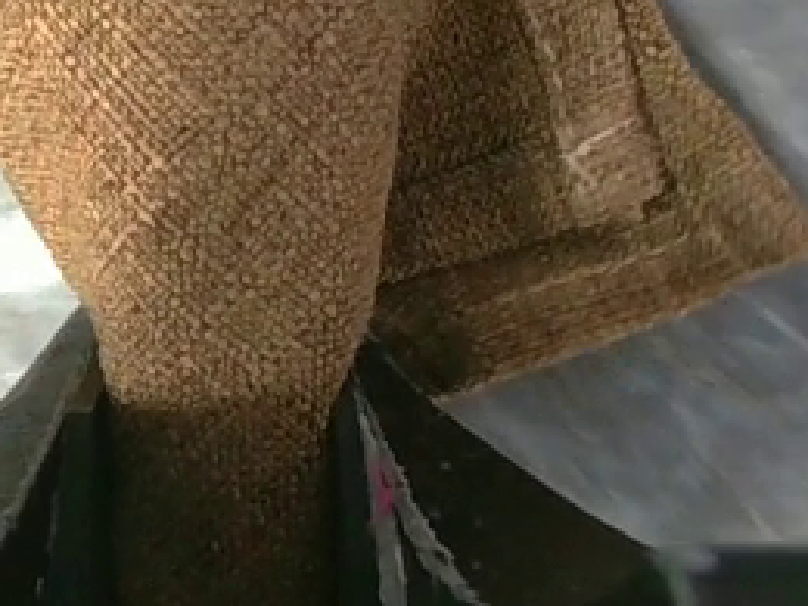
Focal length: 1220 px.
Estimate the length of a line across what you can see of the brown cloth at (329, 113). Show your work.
Actual size ≈ 6.3 cm
Edge pixels: (17, 189), (667, 33)
Size in the image = √((667 − 17)² + (189 − 33)²) = 668 px
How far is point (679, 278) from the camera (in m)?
0.120
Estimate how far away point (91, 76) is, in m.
0.101
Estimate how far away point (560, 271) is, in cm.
12.3
